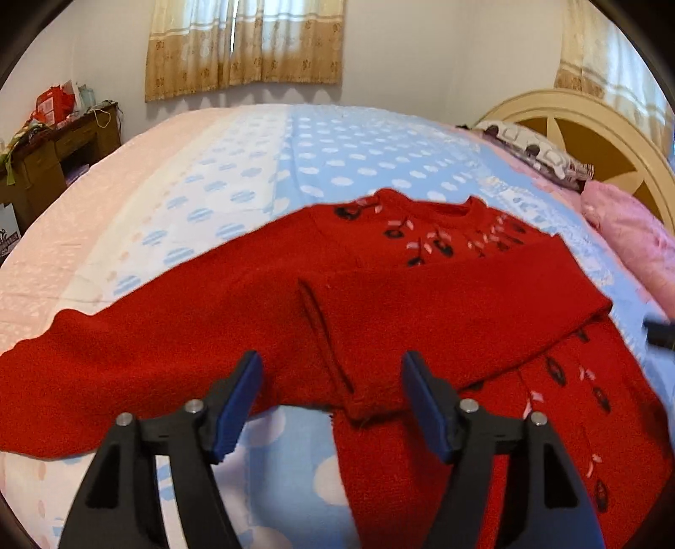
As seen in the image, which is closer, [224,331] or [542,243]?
[224,331]

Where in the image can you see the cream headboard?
[590, 126]

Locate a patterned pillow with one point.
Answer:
(537, 153)

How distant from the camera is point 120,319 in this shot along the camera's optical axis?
0.14 m

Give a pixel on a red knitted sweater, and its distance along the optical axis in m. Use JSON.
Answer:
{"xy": [422, 303], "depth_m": 0.177}

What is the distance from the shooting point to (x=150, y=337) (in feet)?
0.46

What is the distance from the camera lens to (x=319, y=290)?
0.16m

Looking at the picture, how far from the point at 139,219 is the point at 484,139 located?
52.28 inches

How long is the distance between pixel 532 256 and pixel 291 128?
545mm

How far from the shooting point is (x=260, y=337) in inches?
5.72

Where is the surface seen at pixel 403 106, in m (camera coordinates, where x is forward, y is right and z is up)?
(1.649, 0.601, 1.479)

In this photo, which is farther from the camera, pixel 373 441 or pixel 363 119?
pixel 363 119

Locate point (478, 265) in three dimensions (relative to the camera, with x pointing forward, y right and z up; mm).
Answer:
(217, 142, 22)

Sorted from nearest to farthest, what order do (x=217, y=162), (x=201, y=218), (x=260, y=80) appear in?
1. (x=201, y=218)
2. (x=217, y=162)
3. (x=260, y=80)

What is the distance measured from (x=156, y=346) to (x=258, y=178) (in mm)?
262

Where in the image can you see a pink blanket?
(633, 245)

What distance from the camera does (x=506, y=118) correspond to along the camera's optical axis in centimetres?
105.1

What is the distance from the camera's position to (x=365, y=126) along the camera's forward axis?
62.3 centimetres

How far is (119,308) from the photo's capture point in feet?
0.50

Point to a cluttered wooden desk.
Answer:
(55, 148)

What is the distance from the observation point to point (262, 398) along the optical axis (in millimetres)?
126

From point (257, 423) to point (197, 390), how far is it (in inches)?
1.44
